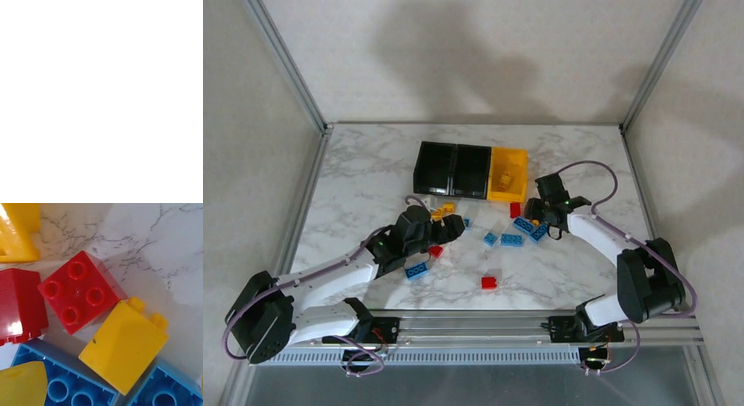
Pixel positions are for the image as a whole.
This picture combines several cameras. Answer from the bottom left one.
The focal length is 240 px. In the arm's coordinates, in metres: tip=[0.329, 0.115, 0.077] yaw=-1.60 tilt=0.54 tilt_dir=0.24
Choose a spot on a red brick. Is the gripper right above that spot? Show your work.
Red brick: at (78, 291)
Where the gripper would land: (134, 357)
Gap right in the image ≈ -0.027 m
Gap up in the image ≈ 0.034 m
Image right, in the arm's axes = (cos(yaw), sin(yaw)) = (cos(-1.60), sin(-1.60)) = (-0.029, -1.000)
Image up, in the arm's axes = (-sin(yaw), cos(yaw)) = (1.000, -0.029)
Move = gap right × image right + gap up × image up = -0.027 × (-0.029, -1.000) + 0.034 × (1.000, -0.029) = (0.035, 0.026) m
New position = tip + move = (0.329, 0.115) + (0.035, 0.026) = (0.364, 0.141) m
Length of the move = √(0.035² + 0.026²) = 0.044 m
Lined up (within 0.02 m)? 0.044 ≥ 0.02, so no
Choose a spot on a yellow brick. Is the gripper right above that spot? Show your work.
Yellow brick: at (123, 345)
Where the gripper would land: (134, 357)
Gap right in the image ≈ -0.006 m
Gap up in the image ≈ 0.006 m
Image right, in the arm's axes = (cos(yaw), sin(yaw)) = (cos(-1.60), sin(-1.60)) = (-0.029, -1.000)
Image up, in the arm's axes = (-sin(yaw), cos(yaw)) = (1.000, -0.029)
Move = gap right × image right + gap up × image up = -0.006 × (-0.029, -1.000) + 0.006 × (1.000, -0.029) = (0.006, 0.006) m
New position = tip + move = (0.329, 0.115) + (0.006, 0.006) = (0.335, 0.121) m
Length of the move = √(0.006² + 0.006²) = 0.008 m
Lined up (within 0.02 m)? 0.008 < 0.02, so yes
